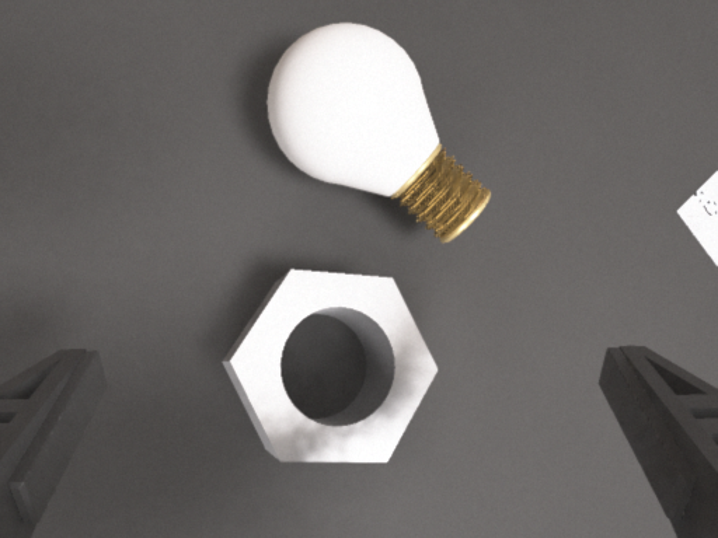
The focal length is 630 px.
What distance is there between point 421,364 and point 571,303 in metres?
0.06

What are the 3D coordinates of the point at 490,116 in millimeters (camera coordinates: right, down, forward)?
(36, -42, 174)

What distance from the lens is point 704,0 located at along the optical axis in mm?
204

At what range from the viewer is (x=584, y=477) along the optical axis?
16.6 centimetres

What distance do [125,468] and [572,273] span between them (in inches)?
4.84

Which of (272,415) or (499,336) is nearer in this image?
(272,415)

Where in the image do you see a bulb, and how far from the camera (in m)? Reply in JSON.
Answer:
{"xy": [368, 125], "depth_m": 0.128}

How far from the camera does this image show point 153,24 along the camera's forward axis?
15.1cm

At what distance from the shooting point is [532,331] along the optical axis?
0.17 metres

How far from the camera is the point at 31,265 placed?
136 mm

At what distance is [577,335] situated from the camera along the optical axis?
0.17m

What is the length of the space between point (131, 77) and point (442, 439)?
0.376 ft

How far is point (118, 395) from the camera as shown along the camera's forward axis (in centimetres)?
13.7

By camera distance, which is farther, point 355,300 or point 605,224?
point 605,224

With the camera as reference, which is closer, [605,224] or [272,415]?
[272,415]

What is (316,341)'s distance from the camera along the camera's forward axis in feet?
0.50

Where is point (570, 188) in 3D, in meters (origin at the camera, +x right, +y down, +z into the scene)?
(0.060, -0.023, 0.178)

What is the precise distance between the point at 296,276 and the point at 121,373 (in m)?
0.04

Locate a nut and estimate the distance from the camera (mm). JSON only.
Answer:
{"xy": [383, 383], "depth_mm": 139}
